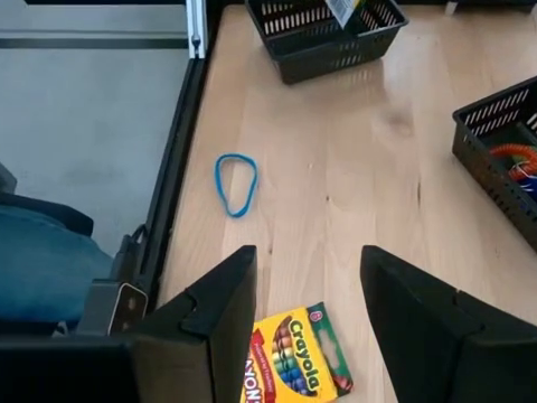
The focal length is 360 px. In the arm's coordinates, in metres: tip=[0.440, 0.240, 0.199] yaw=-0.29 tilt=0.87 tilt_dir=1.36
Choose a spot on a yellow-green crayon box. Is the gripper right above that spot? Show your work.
Yellow-green crayon box: at (297, 371)
Where the gripper would land: (313, 346)
Error right in the picture ≈ -0.013 m
Error up in the picture ≈ -0.017 m
Picture right, in the arm's axes = (cos(yaw), sin(yaw)) = (cos(-0.29), sin(-0.29)) = (0.958, -0.286)
Picture up, in the arm's axes = (-sin(yaw), cos(yaw)) = (0.286, 0.958)
Move = error right × picture right + error up × picture up = -0.013 × (0.958, -0.286) + (-0.017) × (0.286, 0.958) = (-0.017, -0.013) m
Goal = tip + move = (0.440, 0.240) + (-0.017, -0.013) = (0.423, 0.227) m
Distance to move = √((-0.017)² + (-0.013)²) = 0.021 m
Lined up (within 0.02 m)? 0.021 ≥ 0.02, so no
